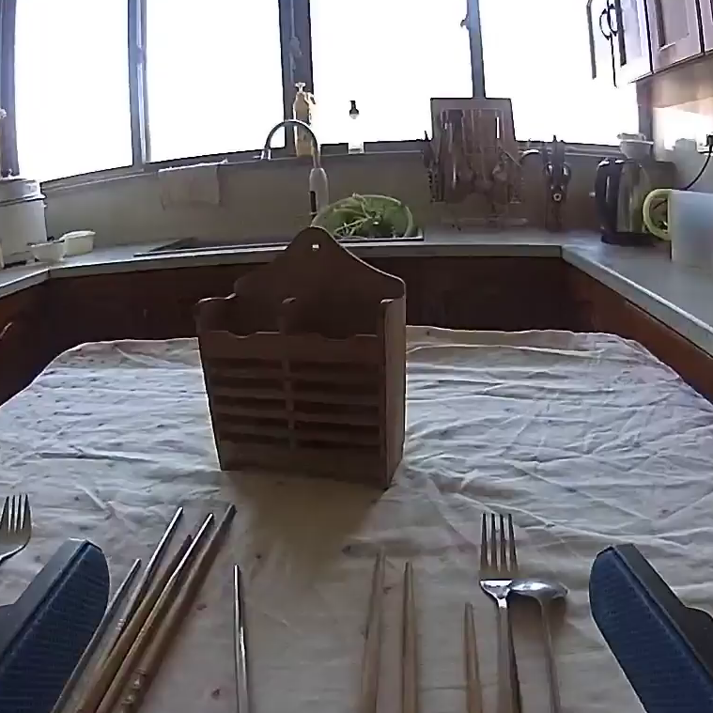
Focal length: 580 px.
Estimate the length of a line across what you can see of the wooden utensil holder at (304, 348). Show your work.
True size ≈ 18.8 cm
Edge pixels: (301, 233), (301, 472)
Size in the image = 472 - 233 = 239 px
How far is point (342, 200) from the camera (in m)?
1.713
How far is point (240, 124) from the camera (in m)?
2.044
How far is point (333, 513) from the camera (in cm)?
39.4
